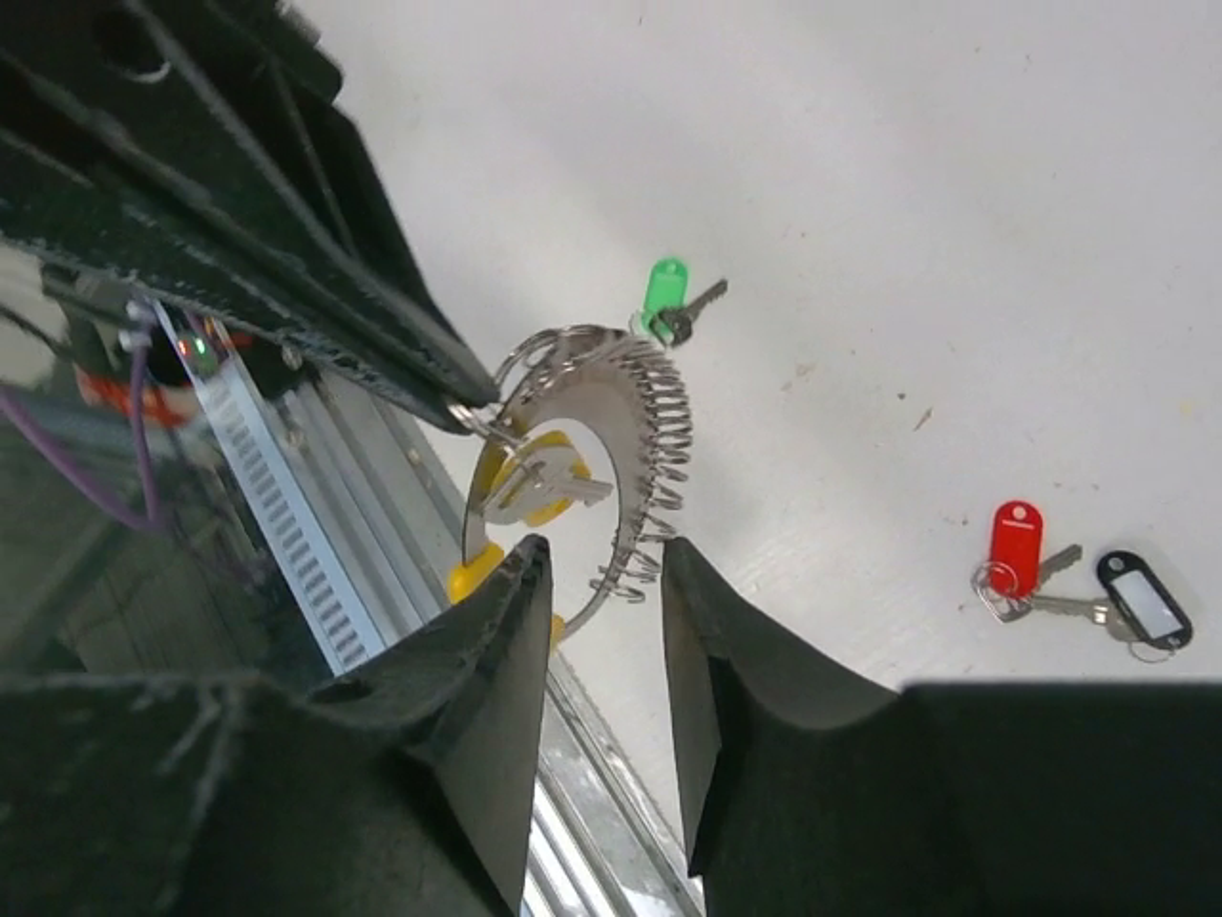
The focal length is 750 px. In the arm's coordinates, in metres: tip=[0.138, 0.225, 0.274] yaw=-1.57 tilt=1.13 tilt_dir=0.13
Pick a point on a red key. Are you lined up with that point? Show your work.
Red key: at (1016, 524)
Where the gripper would land if lowered vertically: (741, 606)
Error right in the picture ≈ 0.137 m
Error up in the picture ≈ 0.038 m
Picture right, in the arm's axes = (cos(yaw), sin(yaw)) = (cos(-1.57), sin(-1.57)) = (0.001, -1.000)
Picture up, in the arm's axes = (-sin(yaw), cos(yaw)) = (1.000, 0.001)
Move = error right × picture right + error up × picture up = 0.137 × (0.001, -1.000) + 0.038 × (1.000, 0.001) = (0.038, -0.137) m
New position = tip + move = (0.138, 0.225) + (0.038, -0.137) = (0.176, 0.088) m
Distance to move = √(0.038² + (-0.137)²) = 0.142 m
Lined up (within 0.02 m)? 0.142 ≥ 0.02, so no
